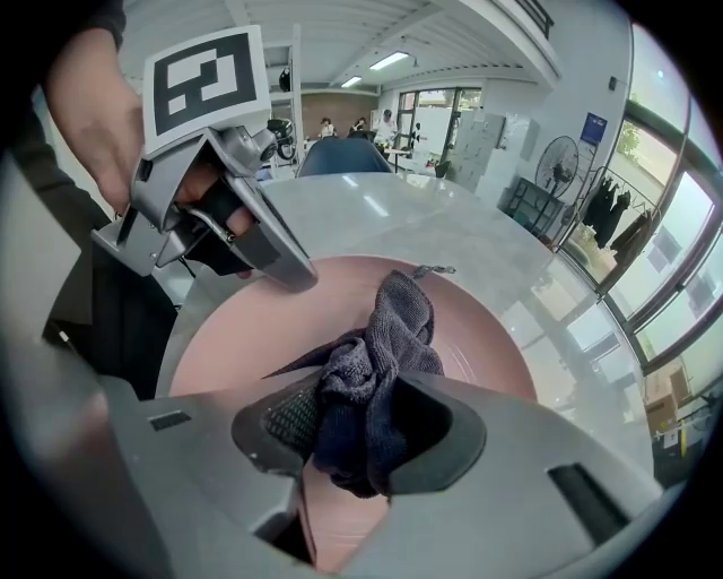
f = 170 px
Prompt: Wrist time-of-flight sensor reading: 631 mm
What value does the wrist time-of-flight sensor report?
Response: The wrist time-of-flight sensor reports 631 mm.

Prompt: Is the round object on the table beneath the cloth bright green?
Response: No, it is pink.

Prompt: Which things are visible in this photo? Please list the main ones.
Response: Cloth, pink round dish, table, grippers, black-and-white marker, hand, chair, fan, hanging clothes, windows, people.

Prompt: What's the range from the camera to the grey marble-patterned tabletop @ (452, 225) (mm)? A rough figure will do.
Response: 300

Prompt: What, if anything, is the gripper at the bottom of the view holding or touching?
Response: A dark, twisted cloth.

